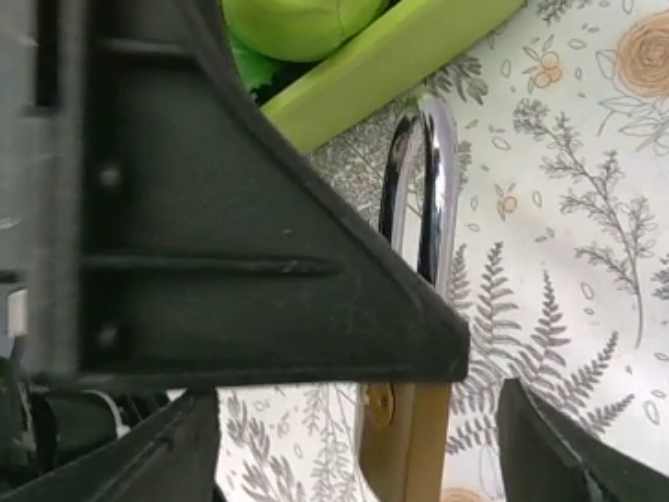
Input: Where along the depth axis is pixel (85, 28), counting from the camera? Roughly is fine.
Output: Looks like 13 cm.
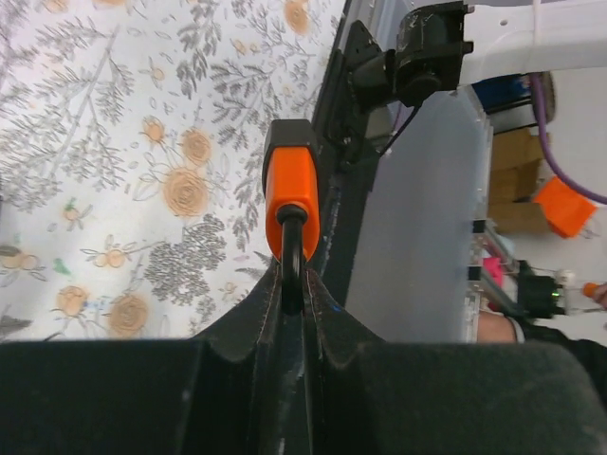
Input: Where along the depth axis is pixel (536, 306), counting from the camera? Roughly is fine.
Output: Looks like 90 cm.
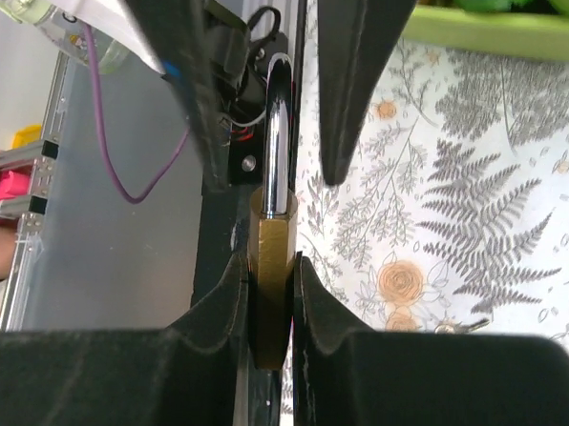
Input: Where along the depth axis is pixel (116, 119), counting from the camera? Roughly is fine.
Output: Looks like 62 cm.
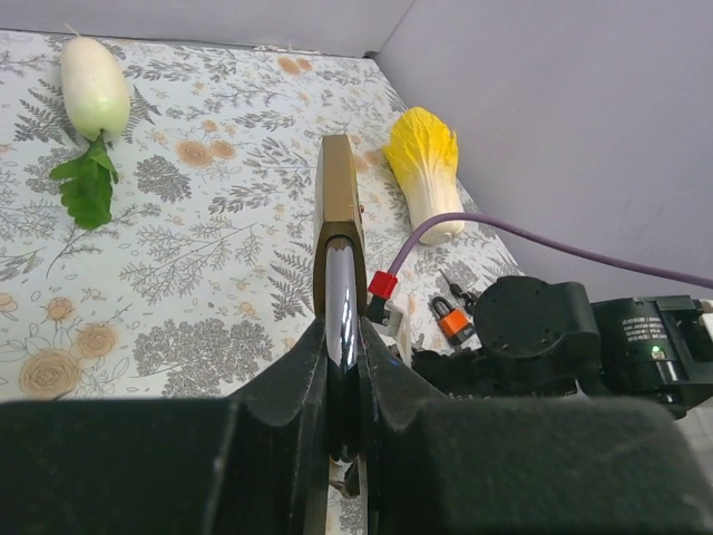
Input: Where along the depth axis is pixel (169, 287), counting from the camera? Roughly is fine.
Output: Looks like 42 cm.
